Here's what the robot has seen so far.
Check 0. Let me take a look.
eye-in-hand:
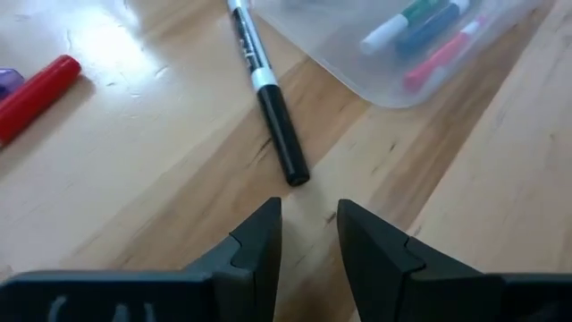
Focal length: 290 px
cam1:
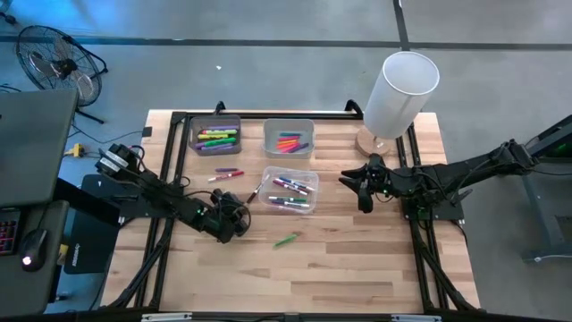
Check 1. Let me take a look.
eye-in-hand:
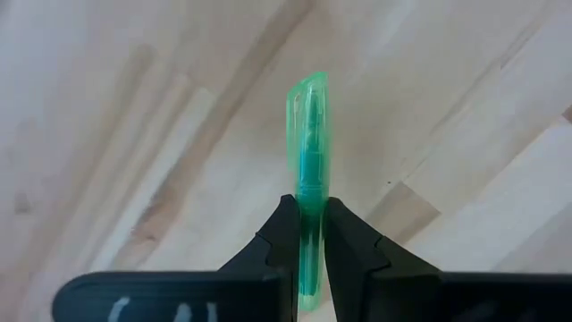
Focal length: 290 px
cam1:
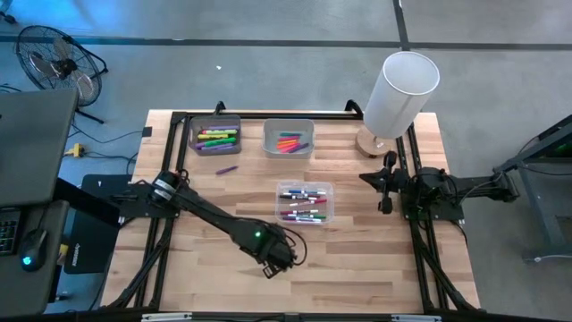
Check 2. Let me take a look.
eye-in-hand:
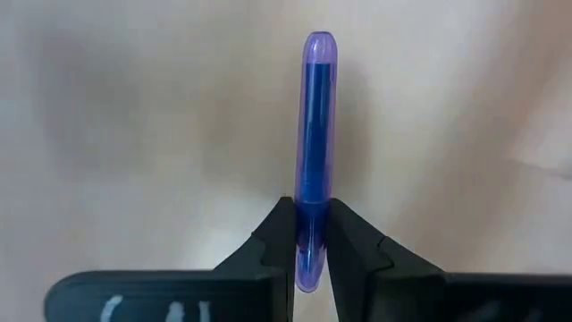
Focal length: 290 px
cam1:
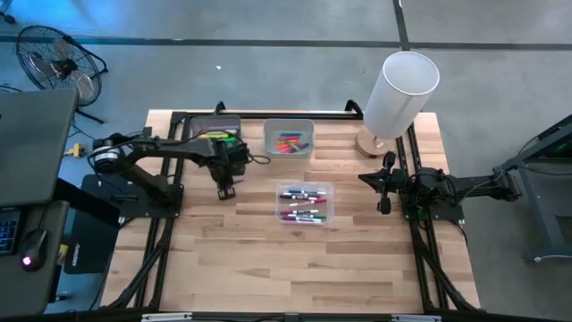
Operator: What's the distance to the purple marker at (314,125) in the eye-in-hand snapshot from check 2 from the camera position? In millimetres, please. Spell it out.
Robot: Eighty-four millimetres
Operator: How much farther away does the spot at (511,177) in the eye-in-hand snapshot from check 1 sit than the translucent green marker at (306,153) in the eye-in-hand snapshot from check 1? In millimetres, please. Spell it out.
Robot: Forty-six millimetres
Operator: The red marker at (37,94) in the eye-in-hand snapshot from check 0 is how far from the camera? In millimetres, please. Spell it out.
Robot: One hundred twenty-eight millimetres
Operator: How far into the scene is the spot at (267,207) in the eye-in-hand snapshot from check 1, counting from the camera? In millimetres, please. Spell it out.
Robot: One hundred forty-seven millimetres
